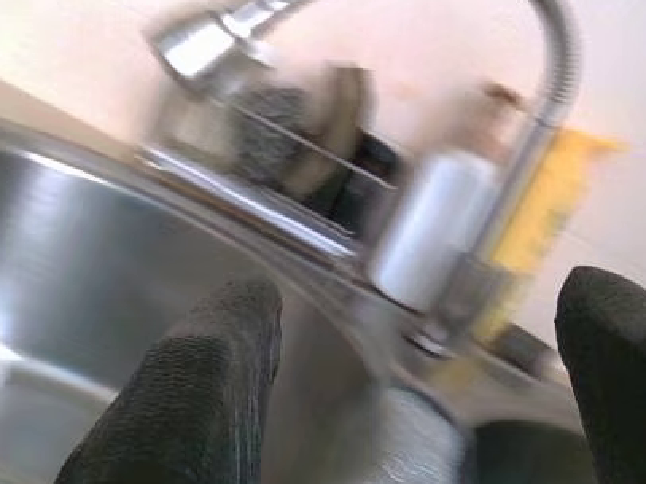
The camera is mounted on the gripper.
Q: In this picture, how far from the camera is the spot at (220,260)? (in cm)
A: 49.6 centimetres
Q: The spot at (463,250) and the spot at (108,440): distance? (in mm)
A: 416 millimetres
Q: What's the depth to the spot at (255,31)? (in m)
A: 0.329 metres
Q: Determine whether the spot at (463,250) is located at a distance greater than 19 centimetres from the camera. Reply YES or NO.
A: YES
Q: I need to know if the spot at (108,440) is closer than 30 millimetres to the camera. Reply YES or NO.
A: NO
